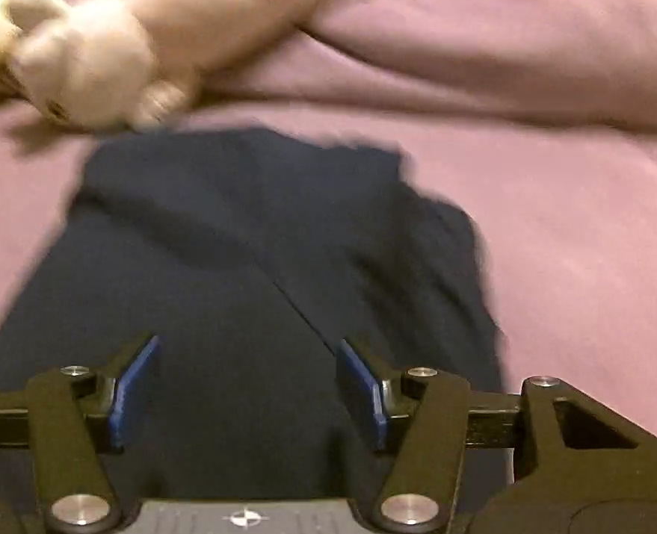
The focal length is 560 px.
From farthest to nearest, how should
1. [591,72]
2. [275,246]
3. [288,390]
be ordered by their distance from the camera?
[591,72] → [275,246] → [288,390]

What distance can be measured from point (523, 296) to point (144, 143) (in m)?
0.303

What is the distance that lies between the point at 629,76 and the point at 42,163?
724mm

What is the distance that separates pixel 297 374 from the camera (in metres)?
0.215

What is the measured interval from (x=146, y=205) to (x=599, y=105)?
568 mm

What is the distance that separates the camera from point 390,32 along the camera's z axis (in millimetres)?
655

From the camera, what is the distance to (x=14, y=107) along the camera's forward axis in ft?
2.442

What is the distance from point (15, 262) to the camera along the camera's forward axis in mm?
448

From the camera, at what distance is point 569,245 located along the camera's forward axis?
0.464 meters

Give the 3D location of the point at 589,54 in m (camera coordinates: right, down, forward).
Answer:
(0.324, -0.245, 0.590)

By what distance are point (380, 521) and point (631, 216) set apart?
53.2 centimetres

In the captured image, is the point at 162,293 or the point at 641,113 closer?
the point at 162,293

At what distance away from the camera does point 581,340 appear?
14.69 inches

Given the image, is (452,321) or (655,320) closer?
(452,321)

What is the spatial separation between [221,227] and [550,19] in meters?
0.538

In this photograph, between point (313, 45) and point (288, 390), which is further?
point (313, 45)

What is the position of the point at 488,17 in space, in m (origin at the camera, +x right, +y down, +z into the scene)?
(0.208, -0.303, 0.629)

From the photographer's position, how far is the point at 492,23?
624 mm

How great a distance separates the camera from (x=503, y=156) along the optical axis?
0.594 meters

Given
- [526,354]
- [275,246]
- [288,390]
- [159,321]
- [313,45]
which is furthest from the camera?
[313,45]

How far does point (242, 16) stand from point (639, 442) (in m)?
0.682

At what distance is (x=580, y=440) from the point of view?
0.274 ft

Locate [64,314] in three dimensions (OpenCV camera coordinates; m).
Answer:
(-0.129, 0.025, 0.254)
